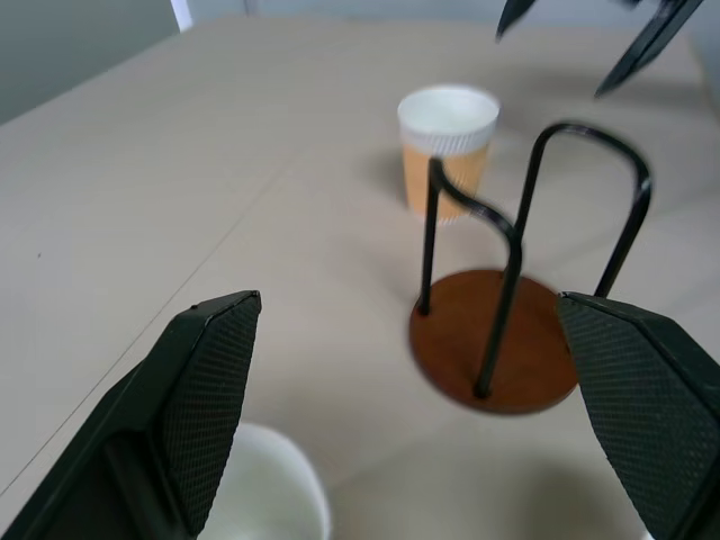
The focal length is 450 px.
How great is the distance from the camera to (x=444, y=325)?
27.6cm

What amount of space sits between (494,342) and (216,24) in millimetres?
853

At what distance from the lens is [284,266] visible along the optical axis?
33.3 cm

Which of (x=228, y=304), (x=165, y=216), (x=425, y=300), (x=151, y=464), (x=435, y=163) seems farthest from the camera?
(x=165, y=216)

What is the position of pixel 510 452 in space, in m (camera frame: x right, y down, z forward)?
(0.076, 0.093, 0.226)

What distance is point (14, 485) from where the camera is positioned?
0.23 m

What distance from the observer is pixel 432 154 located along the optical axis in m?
0.30

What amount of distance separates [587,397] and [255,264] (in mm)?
277

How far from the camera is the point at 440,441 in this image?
233mm

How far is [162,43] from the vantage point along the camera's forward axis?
2.519 feet

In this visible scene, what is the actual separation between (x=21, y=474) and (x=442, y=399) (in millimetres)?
235

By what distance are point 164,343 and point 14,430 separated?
0.27 m

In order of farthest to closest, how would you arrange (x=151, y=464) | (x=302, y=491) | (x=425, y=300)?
1. (x=425, y=300)
2. (x=302, y=491)
3. (x=151, y=464)

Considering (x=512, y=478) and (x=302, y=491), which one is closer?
(x=302, y=491)

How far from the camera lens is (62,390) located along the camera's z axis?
27.3 cm

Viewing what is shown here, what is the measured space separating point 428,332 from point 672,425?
0.683 ft

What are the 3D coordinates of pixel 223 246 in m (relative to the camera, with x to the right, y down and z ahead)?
(-0.110, -0.020, 0.353)

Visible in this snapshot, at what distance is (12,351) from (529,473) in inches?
13.15

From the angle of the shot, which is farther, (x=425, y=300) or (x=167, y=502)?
(x=425, y=300)

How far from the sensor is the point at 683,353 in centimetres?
6.8

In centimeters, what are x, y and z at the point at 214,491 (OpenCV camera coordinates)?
(-2.5, 3.8, 7.6)

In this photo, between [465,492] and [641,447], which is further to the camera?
[465,492]

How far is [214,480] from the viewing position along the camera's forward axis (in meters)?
0.08
